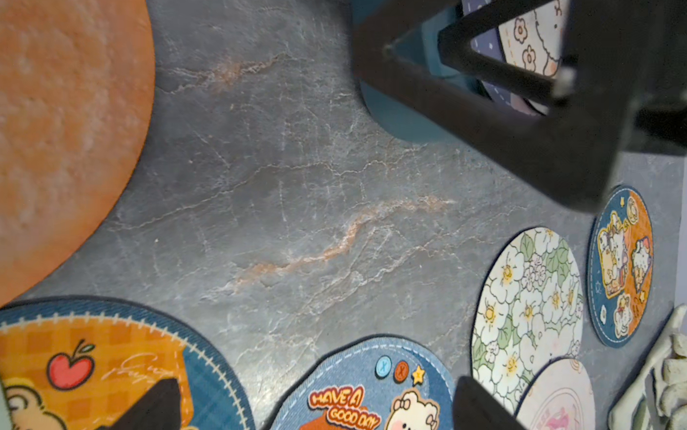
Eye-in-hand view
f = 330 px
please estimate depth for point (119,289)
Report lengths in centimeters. 14.1 centimeters
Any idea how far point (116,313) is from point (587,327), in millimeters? 450 millimeters
